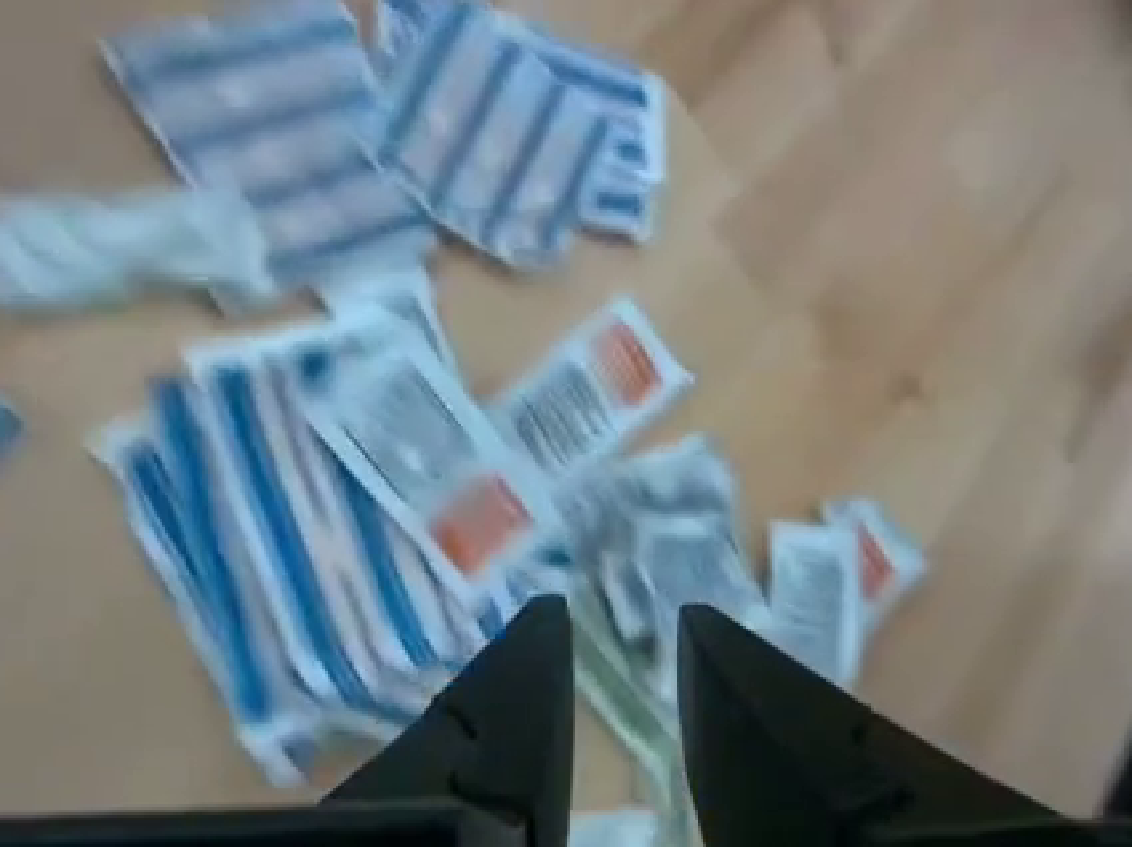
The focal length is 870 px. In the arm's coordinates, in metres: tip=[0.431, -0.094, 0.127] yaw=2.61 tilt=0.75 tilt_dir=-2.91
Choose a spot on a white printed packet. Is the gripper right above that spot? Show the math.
White printed packet: at (403, 427)
Spot straight below the gripper: (354, 628)
Gap right in the image ≈ 0.008 m
Gap up in the image ≈ 0.047 m
Image right, in the arm's axes = (cos(yaw), sin(yaw)) = (cos(2.61), sin(2.61)) = (-0.862, 0.507)
Image up, in the arm's axes = (-sin(yaw), cos(yaw)) = (-0.507, -0.862)
Move = gap right · image right + gap up · image up = 0.008 · (-0.862, 0.507) + 0.047 · (-0.507, -0.862) = (-0.031, -0.036) m
New position = tip + move = (0.431, -0.094) + (-0.031, -0.036) = (0.400, -0.130) m
Length of the move = √((-0.031)² + (-0.036)²) = 0.048 m
Lined up (within 0.02 m)? 0.048 ≥ 0.02, so no
